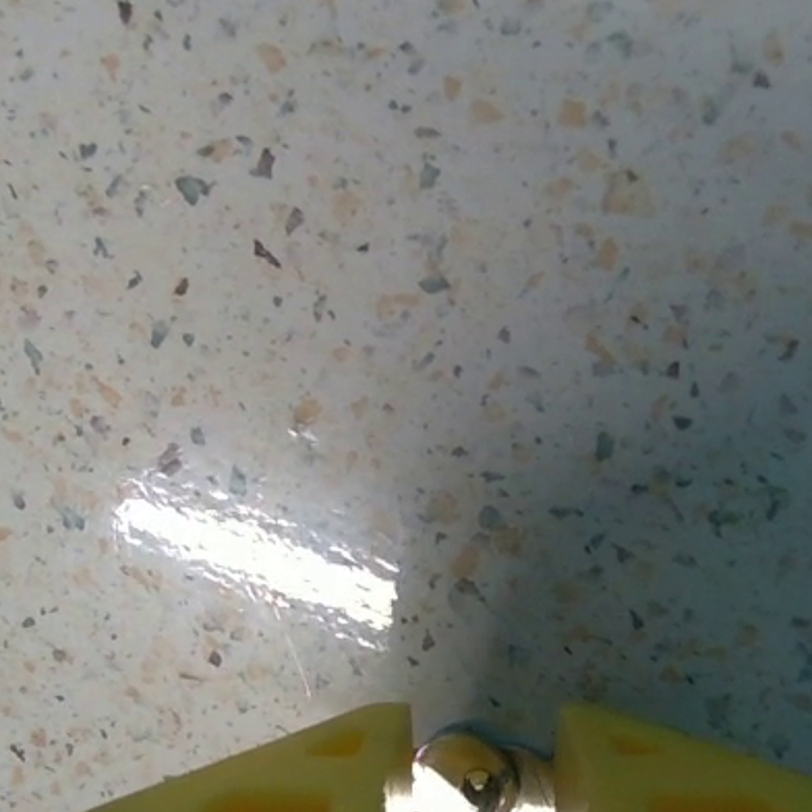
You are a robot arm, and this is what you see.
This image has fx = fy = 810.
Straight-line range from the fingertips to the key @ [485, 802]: 0.011 m.
